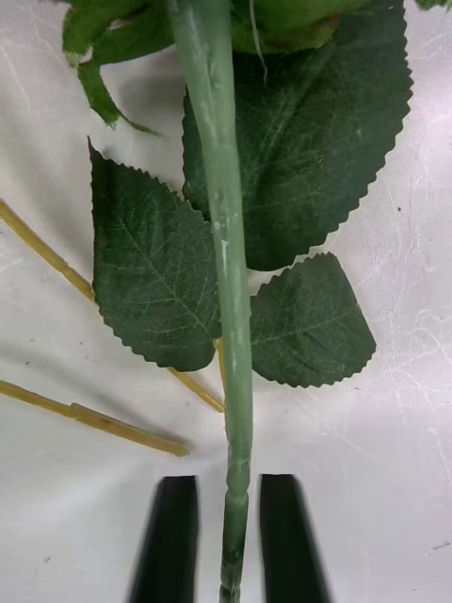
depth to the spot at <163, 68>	81 mm
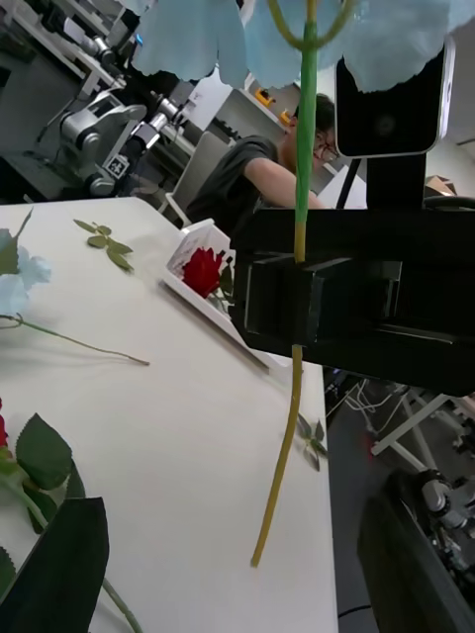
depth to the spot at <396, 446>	2813 mm
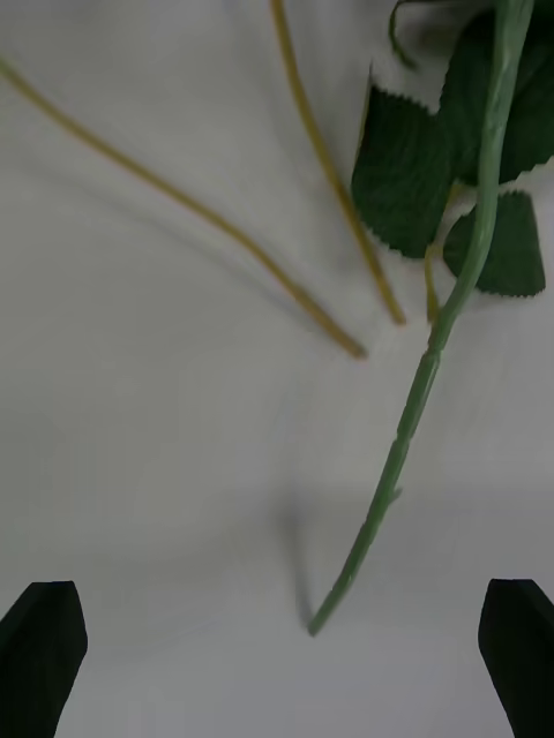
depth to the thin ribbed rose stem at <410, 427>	176 mm
